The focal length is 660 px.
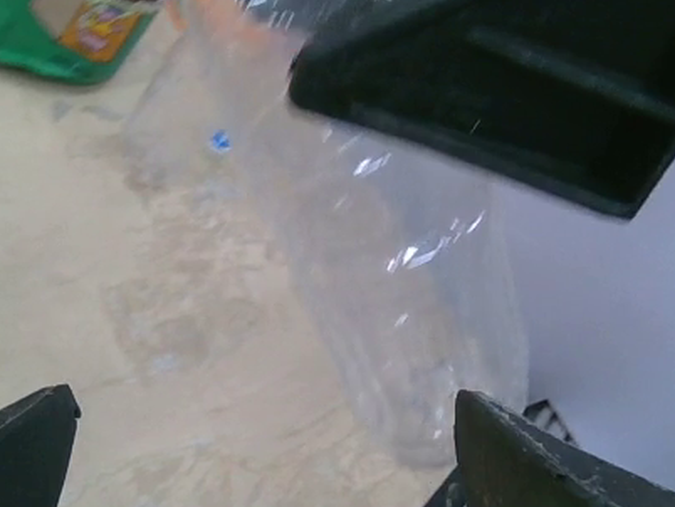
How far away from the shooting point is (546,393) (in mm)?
787

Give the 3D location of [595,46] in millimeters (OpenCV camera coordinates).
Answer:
(51, -41, 136)

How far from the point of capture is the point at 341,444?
555 millimetres

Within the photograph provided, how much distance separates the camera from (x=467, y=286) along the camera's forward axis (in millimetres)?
172

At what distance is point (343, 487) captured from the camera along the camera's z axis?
0.53 metres

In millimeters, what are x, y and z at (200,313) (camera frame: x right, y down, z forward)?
(-111, 49, 523)

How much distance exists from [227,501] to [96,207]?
0.25 meters

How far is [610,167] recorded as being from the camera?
150mm

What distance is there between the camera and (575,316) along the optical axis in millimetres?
735

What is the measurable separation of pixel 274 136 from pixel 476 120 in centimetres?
4.5

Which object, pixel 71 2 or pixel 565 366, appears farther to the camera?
pixel 565 366

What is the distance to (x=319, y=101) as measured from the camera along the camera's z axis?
0.426 ft

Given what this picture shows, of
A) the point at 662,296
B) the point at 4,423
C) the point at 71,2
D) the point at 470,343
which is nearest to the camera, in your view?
the point at 4,423

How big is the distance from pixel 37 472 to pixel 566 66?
131 mm

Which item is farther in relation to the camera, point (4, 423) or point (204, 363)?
point (204, 363)

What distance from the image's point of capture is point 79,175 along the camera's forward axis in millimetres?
512

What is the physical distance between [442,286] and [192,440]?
0.34 meters

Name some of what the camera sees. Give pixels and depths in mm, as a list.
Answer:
- bottle (405, 257): 164 mm
